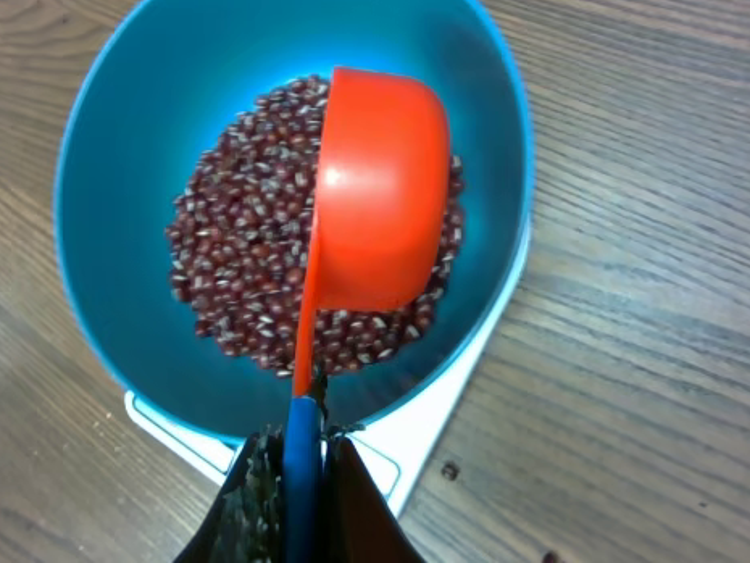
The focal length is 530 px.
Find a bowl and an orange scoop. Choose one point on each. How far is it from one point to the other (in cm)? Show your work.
Bowl: at (215, 39), depth ≈ 20.7 cm
Orange scoop: at (383, 160), depth ≈ 11.3 cm
Offset across the image ≈ 8.7 cm
Depth offset = 20.7 - 11.3 = 9.4 cm
Straight-line distance = √(offset across the image² + depth offset²) = √(8.7² + 9.4²) = 12.8 cm
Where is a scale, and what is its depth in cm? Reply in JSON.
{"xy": [394, 442], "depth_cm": 22.5}
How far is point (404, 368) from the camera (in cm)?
17.9
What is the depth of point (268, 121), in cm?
23.0
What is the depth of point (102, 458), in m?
0.305
